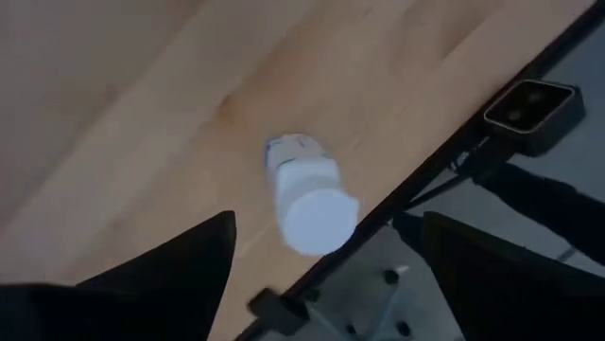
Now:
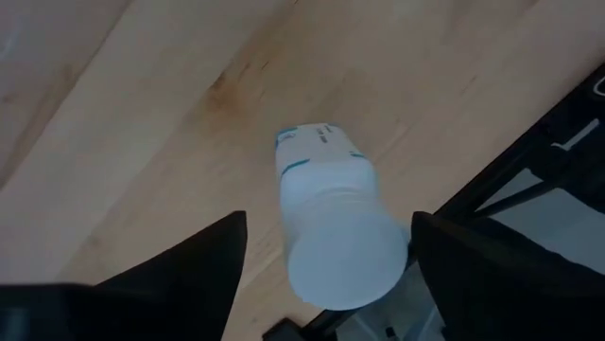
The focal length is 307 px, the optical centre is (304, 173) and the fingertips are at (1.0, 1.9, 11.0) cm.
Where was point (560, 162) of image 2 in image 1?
[468, 164]
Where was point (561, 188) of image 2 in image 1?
[469, 181]
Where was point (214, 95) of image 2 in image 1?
[222, 109]
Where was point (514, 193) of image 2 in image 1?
[437, 186]
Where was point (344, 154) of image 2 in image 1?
[317, 155]
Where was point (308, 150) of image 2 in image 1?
[293, 152]
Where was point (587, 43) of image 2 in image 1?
[483, 82]
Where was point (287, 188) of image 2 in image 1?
[281, 177]
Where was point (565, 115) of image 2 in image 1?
[471, 131]
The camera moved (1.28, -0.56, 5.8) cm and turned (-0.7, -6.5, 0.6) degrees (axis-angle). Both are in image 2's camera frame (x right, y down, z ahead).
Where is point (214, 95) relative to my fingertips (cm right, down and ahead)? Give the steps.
Match in image 1: (222, 109)
Lens distortion: small
With the camera's turn undone = (222, 109) rotated by (0.7, 6.5, -0.6) degrees = (258, 107)
Disparity in x = 258 - 214 = 44 px
Pixels from centre = 258 - 304 = -46 px
Depth = (focal length * move right - pixels from centre * move ahead) / disparity = (307 * 1.28 - (-46) * 5.8) / 44 = (392.96 - (-266.8)) / 44 = 659.76 / 44 = 15.0 cm
Right of the camera = (x - centre x) * depth / focal length = (214 - 304) * 15.0 / 307 = -4.4 cm
Down from the camera = (y - centre y) * depth / focal length = (95 - 173) * 15.0 / 307 = -3.8 cm
From the fingertips = (right, down, depth) - fingertips = (-4.4, -3.8, 15.0) - (1.0, 1.9, 11.0) = (-5.4, -5.7, 4.0) cm
Between the fingers? no
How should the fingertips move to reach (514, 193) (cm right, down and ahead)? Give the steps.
Match in image 1: (437, 186)
Lens distortion: small
With the camera's turn undone = (437, 186) rotated by (0.7, 6.5, -0.6) degrees = (481, 181)
Disparity in x = 481 - 514 = -33 px
Pixels from centre = 481 - 304 = 177 px
Depth = (focal length * move right - pixels from centre * move ahead) / disparity = (307 * 1.28 - 177 * 5.8) / (-33) = (392.96 - 1026.6) / (-33) = -633.64 / (-33) = 19.2 cm
Right of the camera ≈ 13.3 cm
Down from the camera ≈ 1.3 cm
From the fingertips = (right, down, depth) - fingertips = (13.3, 1.3, 19.2) - (1.0, 1.9, 11.0) = (12.3, -0.6, 8.2) cm
Between the fingers? no
